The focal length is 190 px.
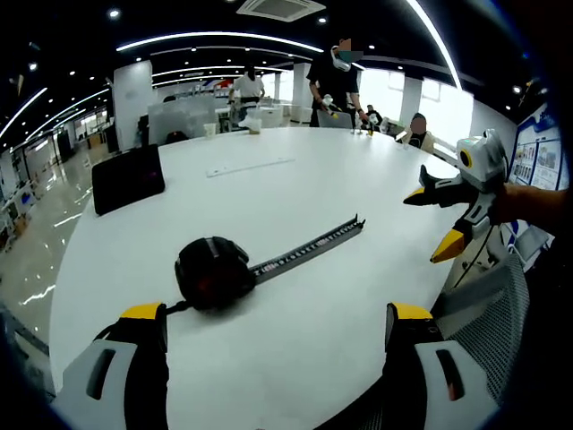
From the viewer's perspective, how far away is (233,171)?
56.4cm

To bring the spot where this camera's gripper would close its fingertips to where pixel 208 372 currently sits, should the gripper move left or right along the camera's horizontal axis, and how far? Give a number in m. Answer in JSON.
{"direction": "left", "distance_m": 0.086}

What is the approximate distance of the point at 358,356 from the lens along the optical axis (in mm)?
169

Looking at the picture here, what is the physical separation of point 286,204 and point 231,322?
278 millimetres

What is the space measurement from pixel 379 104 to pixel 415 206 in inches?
235.10

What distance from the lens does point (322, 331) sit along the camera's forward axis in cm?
20.1

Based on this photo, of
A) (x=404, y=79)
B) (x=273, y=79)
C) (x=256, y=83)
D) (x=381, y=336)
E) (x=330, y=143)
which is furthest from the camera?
(x=273, y=79)

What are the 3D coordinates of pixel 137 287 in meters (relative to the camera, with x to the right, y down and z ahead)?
(-0.225, 0.106, 0.220)

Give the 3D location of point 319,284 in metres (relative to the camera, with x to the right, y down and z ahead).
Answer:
(0.055, 0.094, 0.258)

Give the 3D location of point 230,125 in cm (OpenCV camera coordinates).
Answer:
(-87.3, -161.1, 290.3)

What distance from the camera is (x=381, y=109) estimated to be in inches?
177.54

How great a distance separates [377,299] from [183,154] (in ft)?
2.807

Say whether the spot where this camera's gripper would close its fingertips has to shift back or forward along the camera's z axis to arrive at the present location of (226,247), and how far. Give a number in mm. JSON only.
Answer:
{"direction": "forward", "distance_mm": 77}

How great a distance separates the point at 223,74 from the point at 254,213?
7082 millimetres

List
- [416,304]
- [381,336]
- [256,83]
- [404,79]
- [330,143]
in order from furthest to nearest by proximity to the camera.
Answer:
[404,79], [256,83], [330,143], [416,304], [381,336]

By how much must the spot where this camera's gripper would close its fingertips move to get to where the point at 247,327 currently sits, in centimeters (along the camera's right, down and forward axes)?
(-4.5, 7.4, 8.7)

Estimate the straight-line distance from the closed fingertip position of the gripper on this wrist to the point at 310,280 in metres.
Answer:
0.156

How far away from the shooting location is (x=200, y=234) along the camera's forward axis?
1.076 ft

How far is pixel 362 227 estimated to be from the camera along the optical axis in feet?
1.161

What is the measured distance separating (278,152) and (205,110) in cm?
71.2

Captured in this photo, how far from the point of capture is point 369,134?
55.86 inches

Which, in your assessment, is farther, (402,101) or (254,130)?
(402,101)

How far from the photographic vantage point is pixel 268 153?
2.373 ft

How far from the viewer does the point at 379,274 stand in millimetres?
270

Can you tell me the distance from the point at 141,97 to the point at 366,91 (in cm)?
663.8

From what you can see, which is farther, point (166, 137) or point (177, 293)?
point (166, 137)

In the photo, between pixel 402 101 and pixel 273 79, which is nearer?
pixel 402 101
